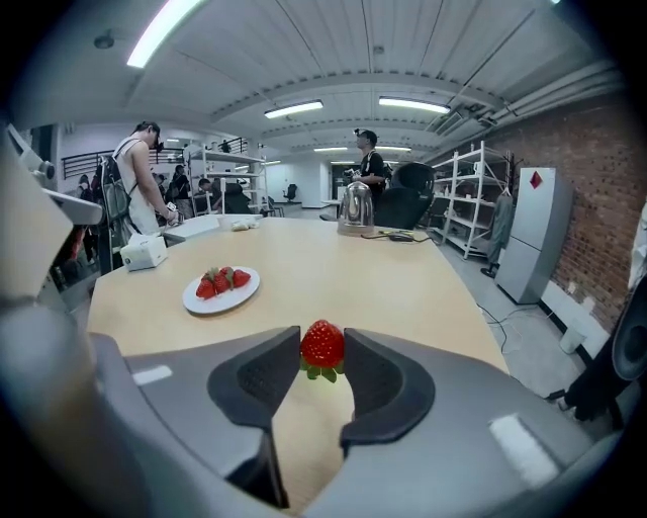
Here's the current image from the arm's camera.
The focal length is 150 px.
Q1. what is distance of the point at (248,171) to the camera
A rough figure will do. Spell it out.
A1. three thousand eight hundred fifty-three millimetres

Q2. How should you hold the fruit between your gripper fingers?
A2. Gently, so it isn't crushed.

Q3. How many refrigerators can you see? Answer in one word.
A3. One

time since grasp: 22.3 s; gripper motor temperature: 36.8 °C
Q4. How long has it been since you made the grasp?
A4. 22.3 seconds

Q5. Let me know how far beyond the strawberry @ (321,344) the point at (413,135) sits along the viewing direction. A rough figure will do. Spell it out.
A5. three thousand one hundred eighty-seven millimetres

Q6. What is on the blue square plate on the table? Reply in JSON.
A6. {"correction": "The plate is white and round, not blue and square", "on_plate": "strawberries"}

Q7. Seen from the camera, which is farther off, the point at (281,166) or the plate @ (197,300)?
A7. the point at (281,166)

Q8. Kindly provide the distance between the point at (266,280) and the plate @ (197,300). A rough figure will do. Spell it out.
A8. one hundred thirty-five millimetres

